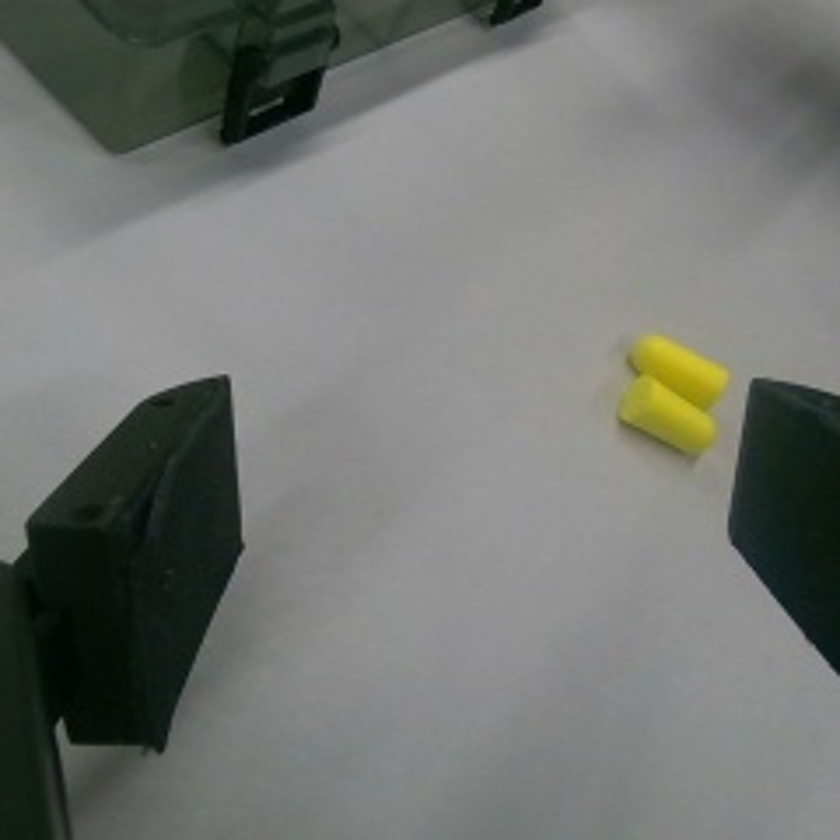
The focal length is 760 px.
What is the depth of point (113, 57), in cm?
14.3
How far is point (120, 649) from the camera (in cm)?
6.7
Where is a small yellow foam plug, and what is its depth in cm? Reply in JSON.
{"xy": [663, 358], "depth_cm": 19.5}
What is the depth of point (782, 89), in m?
0.321
